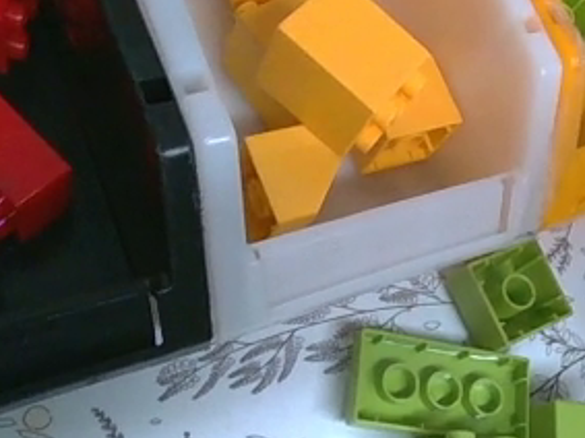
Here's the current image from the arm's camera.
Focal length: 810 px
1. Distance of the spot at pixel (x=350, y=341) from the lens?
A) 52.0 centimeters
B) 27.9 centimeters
B)
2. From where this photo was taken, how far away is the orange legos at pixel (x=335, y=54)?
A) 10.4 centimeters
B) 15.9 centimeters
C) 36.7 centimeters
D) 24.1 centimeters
D)
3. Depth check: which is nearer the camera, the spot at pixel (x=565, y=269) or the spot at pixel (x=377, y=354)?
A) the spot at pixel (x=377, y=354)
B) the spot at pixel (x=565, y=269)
A)
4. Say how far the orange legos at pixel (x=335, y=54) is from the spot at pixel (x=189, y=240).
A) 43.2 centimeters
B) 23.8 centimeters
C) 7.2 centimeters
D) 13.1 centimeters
C)
